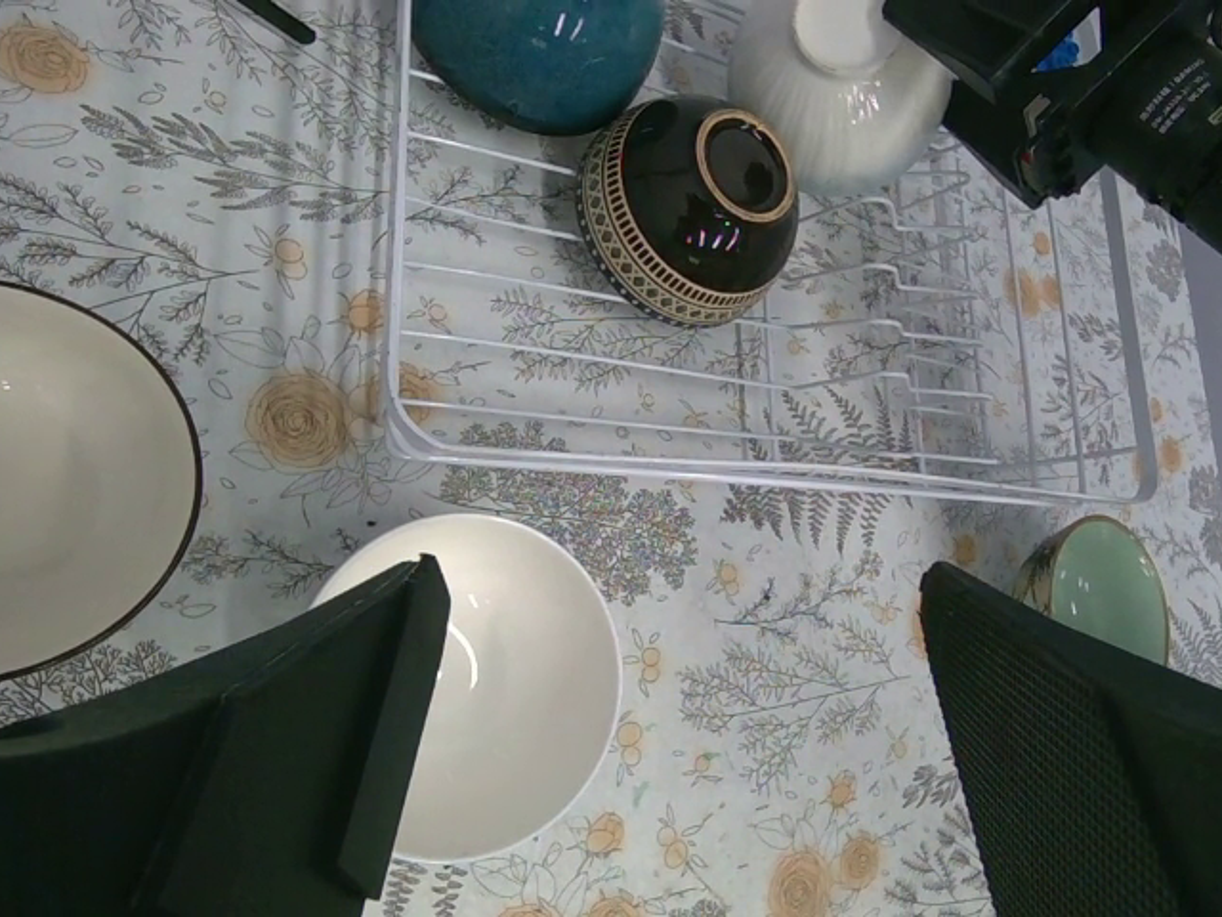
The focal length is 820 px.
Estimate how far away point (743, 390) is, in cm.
45.1
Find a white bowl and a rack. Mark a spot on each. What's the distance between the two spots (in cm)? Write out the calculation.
White bowl: at (526, 698), depth ≈ 34.0 cm
Rack: at (925, 373), depth ≈ 53.1 cm
Gap across the image ≈ 27.0 cm
Depth gap = 53.1 − 34.0 = 19.1 cm
Total distance = √(gap across the image² + depth gap²) = √(27.0² + 19.1²) = 33.1 cm
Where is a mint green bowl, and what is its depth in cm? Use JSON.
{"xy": [1087, 577], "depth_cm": 51.6}
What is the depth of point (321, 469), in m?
0.331
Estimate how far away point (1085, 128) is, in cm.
34.4
